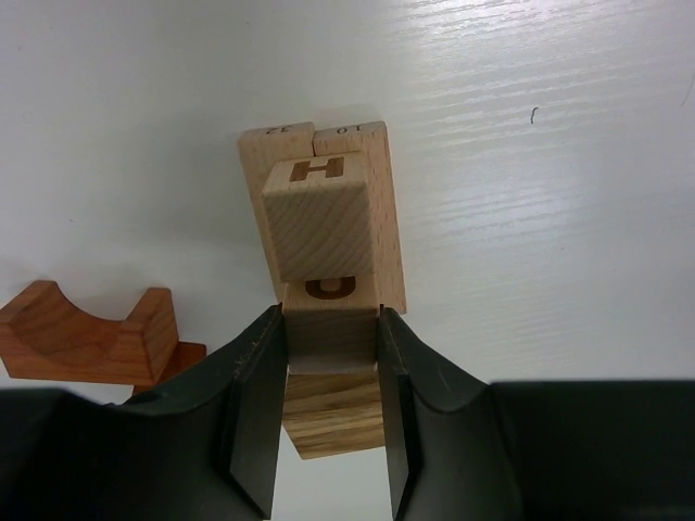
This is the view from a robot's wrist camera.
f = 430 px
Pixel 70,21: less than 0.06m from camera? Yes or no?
no

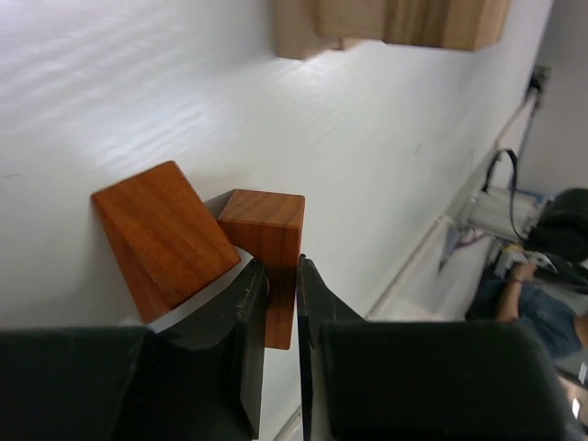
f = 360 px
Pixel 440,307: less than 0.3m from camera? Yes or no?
no

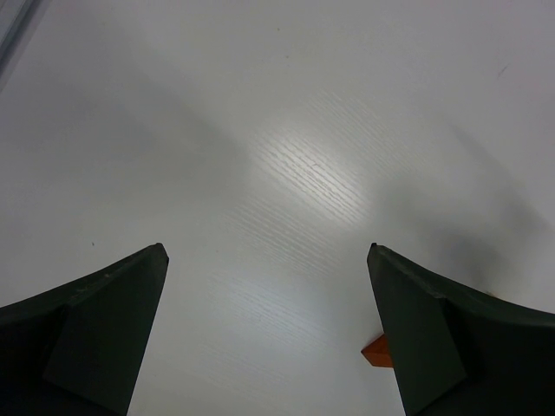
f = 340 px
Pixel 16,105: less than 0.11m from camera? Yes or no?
no

